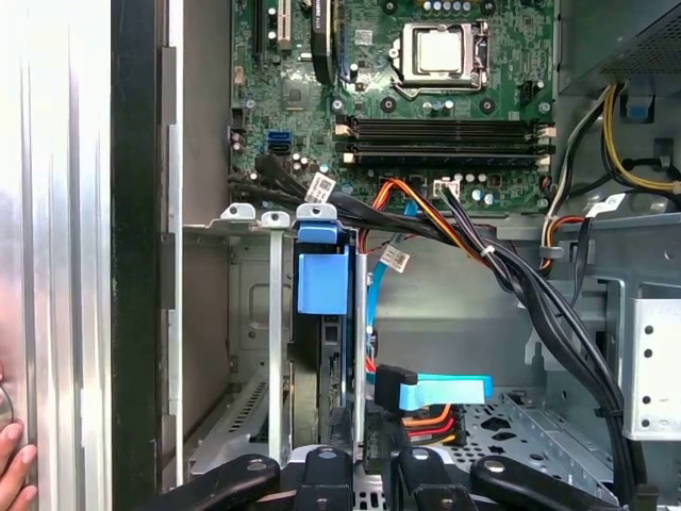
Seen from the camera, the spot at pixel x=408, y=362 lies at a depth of 13.5 inches.
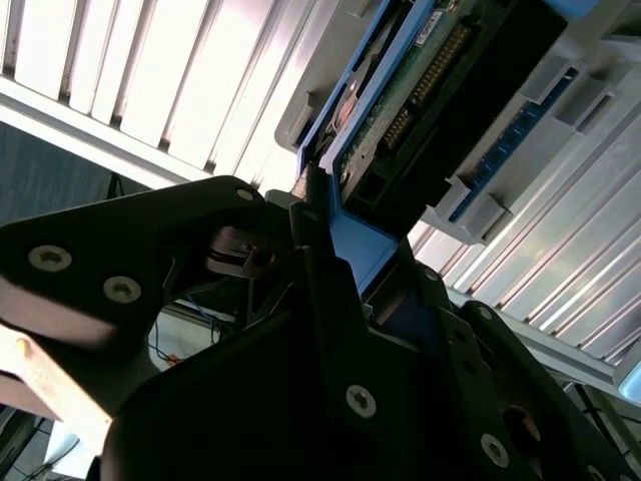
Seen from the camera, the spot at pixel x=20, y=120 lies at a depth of 12.2 inches.
